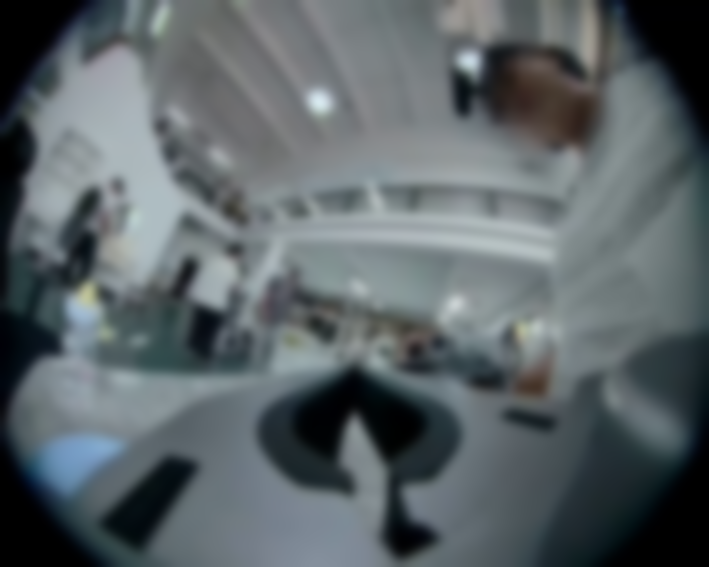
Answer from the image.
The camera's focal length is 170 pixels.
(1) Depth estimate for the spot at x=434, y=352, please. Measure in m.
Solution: roughly 0.17 m
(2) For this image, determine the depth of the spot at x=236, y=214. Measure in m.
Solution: roughly 4.56 m
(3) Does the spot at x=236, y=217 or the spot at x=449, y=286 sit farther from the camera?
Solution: the spot at x=236, y=217
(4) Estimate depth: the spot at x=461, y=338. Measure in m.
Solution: roughly 0.16 m
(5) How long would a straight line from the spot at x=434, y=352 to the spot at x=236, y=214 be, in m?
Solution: roughly 6.26 m
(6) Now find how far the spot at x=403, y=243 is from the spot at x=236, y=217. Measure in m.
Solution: roughly 5.34 m
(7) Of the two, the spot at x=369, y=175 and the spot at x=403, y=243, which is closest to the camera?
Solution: the spot at x=403, y=243
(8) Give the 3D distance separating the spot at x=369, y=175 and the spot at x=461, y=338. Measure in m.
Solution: roughly 6.28 m
